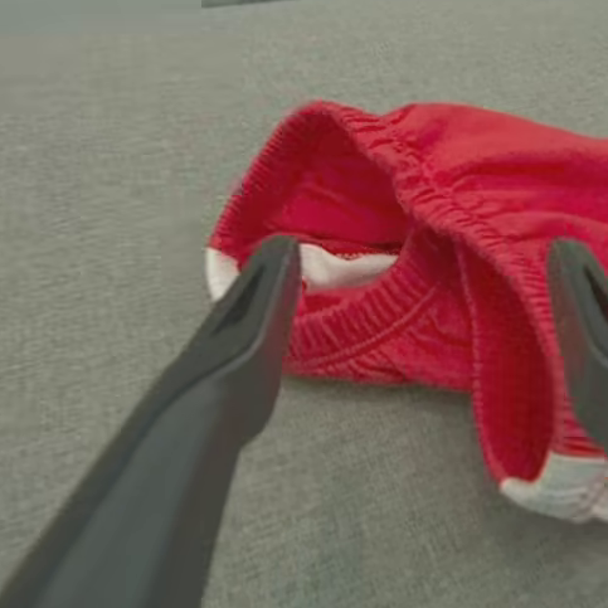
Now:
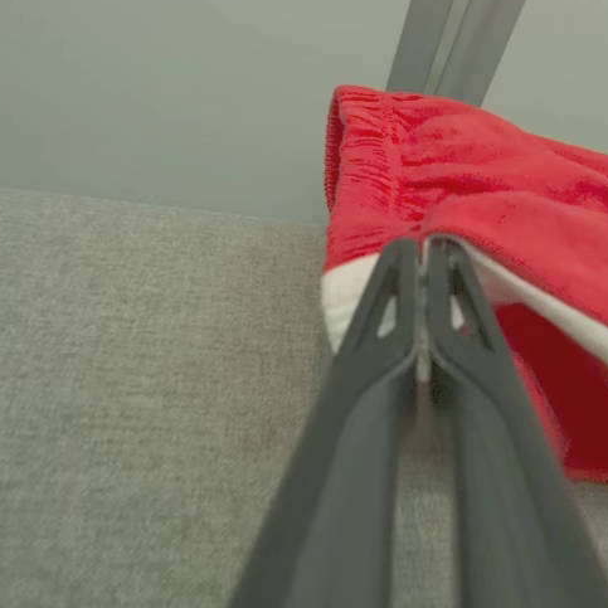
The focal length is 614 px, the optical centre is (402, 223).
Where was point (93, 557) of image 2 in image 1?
[37, 103]
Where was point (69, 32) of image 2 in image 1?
out of view
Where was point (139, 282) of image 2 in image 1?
[28, 35]
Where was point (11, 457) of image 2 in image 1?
out of view
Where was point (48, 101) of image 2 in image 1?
out of view
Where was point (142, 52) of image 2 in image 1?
out of view
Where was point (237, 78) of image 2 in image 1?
out of view
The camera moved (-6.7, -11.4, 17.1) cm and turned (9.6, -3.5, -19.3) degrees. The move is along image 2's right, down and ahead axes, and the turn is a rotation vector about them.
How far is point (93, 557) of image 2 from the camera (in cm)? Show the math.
Match in image 1: (37, 103)
Lens distortion: too large to triangulate
Depth by eye ≈ 10.8 cm
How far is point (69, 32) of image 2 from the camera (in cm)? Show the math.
Match in image 1: out of view, so can't triangulate
Depth by eye ≈ 41.8 cm
